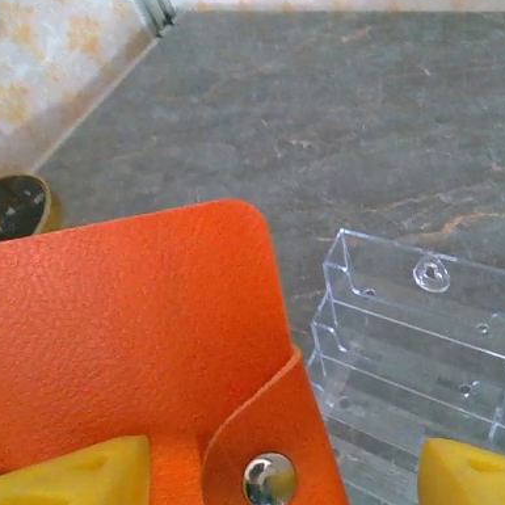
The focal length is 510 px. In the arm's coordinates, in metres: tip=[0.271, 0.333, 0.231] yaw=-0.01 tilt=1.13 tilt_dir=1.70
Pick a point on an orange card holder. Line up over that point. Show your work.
Orange card holder: pixel (47, 346)
Going straight down, the gripper lands at: (289, 464)
Offset right in the picture ≈ -0.038 m
Offset up in the picture ≈ 0.018 m
Picture right, in the arm's axes = (cos(yaw), sin(yaw)) = (cos(-0.01), sin(-0.01)) = (1.000, -0.010)
Picture up, in the arm's axes = (-sin(yaw), cos(yaw)) = (0.010, 1.000)
Move = offset right * picture right + offset up * picture up = -0.038 * (1.000, -0.010) + 0.018 * (0.010, 1.000) = (-0.038, 0.018) m
New position = tip + move = (0.271, 0.333) + (-0.038, 0.018) = (0.233, 0.351) m
Length of the move = sqrt((-0.038)^2 + 0.018^2) = 0.042 m
Lined up already (within 0.02 m)? 0.042 >= 0.02, so no
